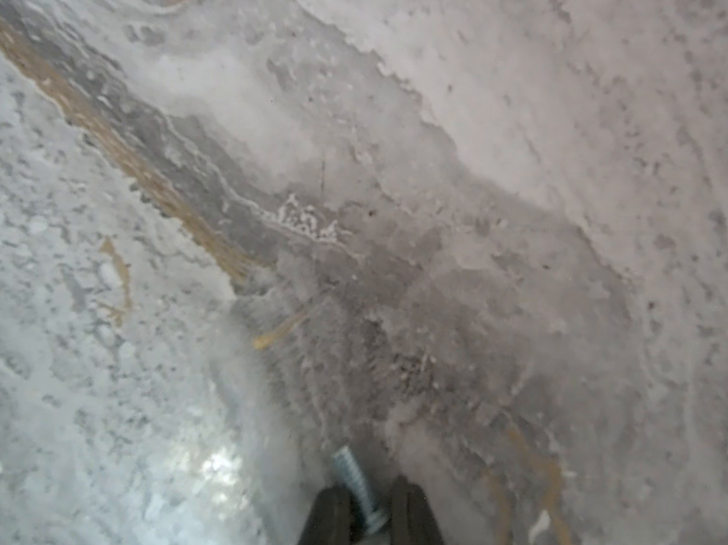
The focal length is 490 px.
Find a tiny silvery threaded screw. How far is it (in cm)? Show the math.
Pixel: (347, 469)
Edges: (338, 449), (379, 531)
Apparent size = √((379 - 338)² + (531 - 449)²) = 92 px
True size ≈ 1.8 cm
Depth = focal length · true size / apparent size = 490 · 1.8 / 92 = 9.6 cm
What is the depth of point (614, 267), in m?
0.094
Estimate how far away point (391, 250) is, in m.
0.095
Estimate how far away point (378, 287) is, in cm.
9.5
